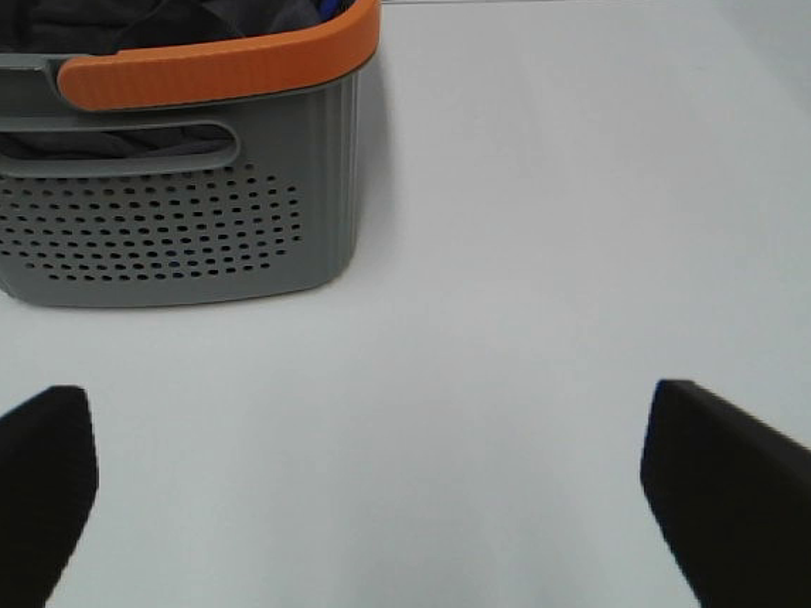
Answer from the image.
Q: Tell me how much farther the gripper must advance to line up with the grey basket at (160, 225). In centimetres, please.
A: 25.9
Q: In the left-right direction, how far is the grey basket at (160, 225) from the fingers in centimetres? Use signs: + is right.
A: -10.9
